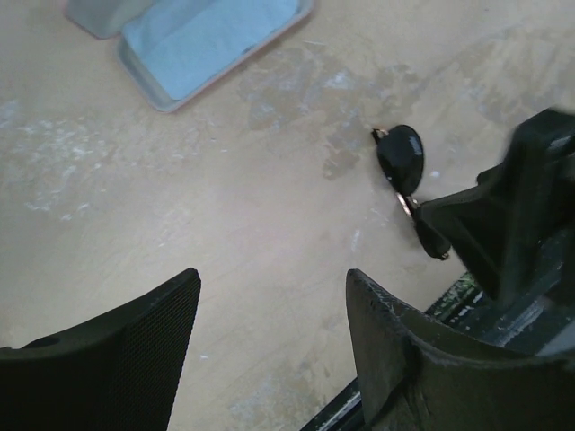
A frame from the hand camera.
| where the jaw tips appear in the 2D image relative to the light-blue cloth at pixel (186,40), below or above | below |
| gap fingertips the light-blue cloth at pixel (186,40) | 23.7 cm |
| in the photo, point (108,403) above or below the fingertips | below |
